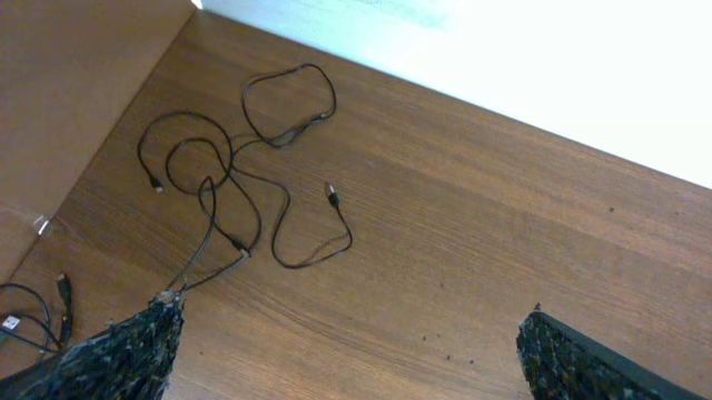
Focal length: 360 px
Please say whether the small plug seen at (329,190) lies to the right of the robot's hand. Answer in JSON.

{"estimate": false}

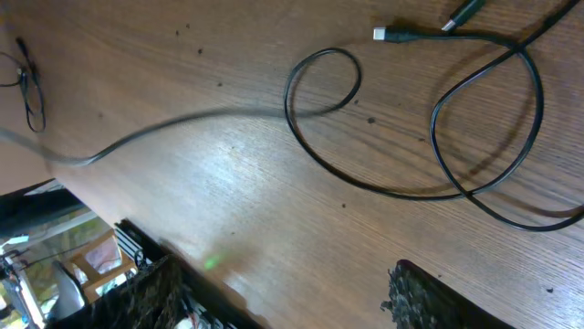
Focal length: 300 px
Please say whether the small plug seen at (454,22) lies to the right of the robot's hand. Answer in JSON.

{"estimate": true}

